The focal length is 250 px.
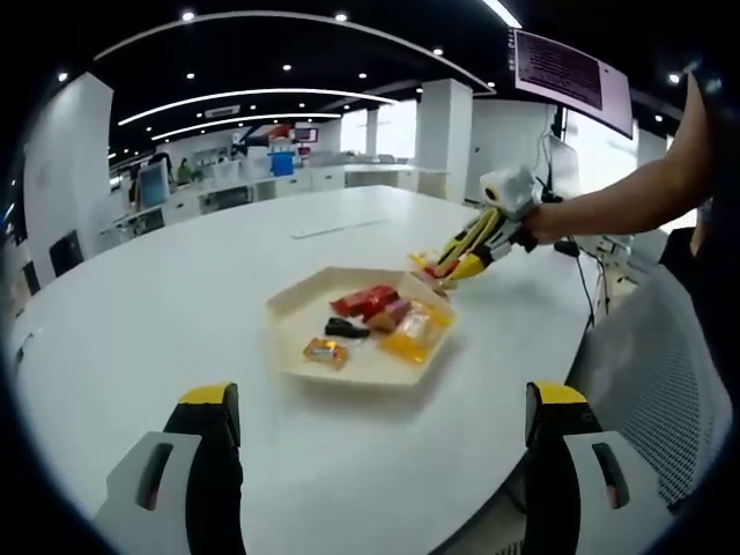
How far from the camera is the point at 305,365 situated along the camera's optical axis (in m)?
0.22

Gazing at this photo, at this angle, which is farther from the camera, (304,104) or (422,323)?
(304,104)

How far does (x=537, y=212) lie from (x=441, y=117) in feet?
14.90

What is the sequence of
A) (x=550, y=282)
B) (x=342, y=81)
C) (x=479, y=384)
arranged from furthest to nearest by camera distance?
(x=342, y=81), (x=550, y=282), (x=479, y=384)

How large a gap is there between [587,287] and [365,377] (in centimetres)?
52.0

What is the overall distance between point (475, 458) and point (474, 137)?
5.74m

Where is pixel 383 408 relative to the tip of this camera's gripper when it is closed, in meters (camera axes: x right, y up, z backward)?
(0.006, -0.062, -0.071)

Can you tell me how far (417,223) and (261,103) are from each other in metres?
6.61

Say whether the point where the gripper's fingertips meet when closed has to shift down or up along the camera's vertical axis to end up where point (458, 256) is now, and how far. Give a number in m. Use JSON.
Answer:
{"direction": "up", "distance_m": 0.091}

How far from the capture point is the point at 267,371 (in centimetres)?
22.1

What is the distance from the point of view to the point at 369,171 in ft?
10.01

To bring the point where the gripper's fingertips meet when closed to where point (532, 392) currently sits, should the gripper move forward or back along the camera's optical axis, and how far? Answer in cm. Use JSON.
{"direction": "back", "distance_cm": 3.8}

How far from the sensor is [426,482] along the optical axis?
13.3 cm

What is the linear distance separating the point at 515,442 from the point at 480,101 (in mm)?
5973

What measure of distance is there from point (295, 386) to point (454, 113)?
4.83 m

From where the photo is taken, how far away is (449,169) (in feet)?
13.03

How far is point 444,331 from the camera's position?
249mm

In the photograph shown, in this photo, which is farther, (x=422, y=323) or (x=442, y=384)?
(x=422, y=323)

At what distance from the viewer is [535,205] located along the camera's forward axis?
0.31 metres

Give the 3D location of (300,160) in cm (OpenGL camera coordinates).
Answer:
(-149.7, 228.7, -404.1)

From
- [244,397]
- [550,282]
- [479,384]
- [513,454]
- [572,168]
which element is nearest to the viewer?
[513,454]

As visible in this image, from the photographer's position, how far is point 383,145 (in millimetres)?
5644

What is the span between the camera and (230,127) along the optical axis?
496.7cm

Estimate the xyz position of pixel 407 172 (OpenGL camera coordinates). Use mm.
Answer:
(384, 1477, -3090)

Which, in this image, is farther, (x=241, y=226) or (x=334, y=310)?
(x=241, y=226)

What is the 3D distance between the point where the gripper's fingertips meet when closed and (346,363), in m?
0.12

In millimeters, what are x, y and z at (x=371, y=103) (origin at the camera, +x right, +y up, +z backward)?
(-205, 4770, -5293)
